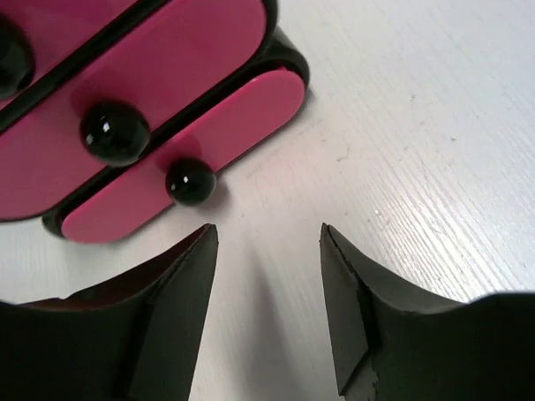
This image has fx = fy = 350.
What is the current distance between the fingertips and the round black knob @ <115, 129>, in cm?
roughly 8.2 centimeters
